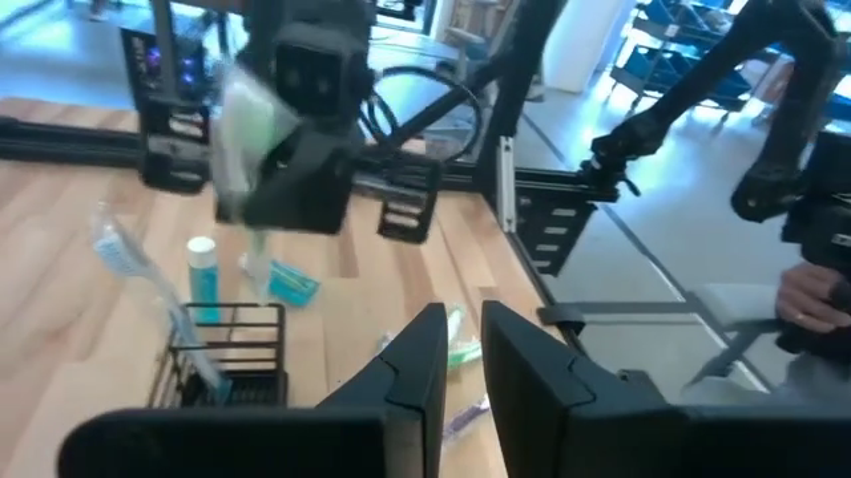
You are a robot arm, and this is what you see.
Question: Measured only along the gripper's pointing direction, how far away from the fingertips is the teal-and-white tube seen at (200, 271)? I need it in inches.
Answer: 9.9 in.

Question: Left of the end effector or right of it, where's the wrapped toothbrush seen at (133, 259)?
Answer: Left.

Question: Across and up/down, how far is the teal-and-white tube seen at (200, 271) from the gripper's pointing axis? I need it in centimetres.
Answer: 21.4 cm left; 9.8 cm down.

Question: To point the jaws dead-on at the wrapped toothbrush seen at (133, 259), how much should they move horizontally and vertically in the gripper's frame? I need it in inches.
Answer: 6.7 in left; 1.3 in down.

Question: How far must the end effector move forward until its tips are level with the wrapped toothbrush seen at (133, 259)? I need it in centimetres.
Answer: 11.8 cm.

